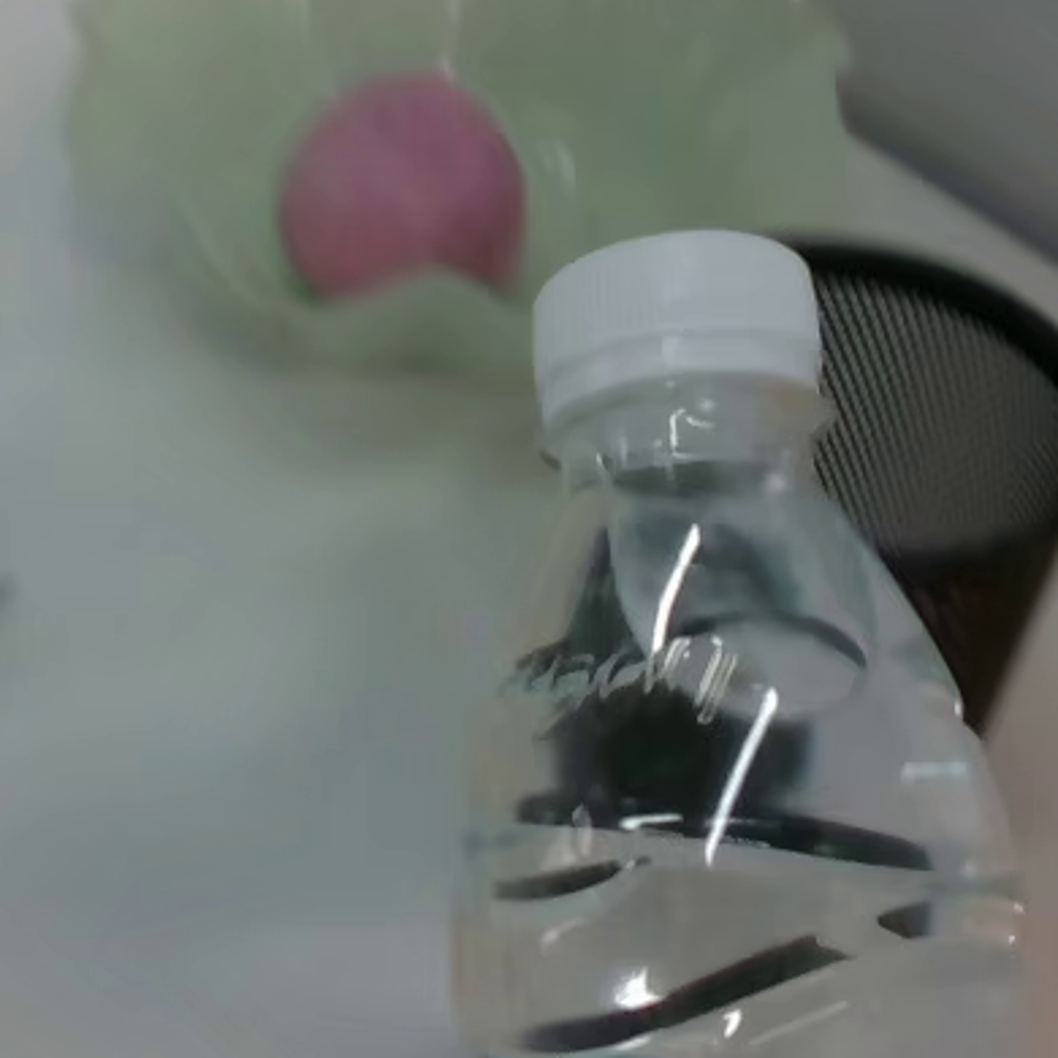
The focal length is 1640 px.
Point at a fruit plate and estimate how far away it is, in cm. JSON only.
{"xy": [655, 66], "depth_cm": 50.1}
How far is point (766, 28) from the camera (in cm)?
47.2
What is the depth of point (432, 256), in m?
0.413
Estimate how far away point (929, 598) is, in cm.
25.6
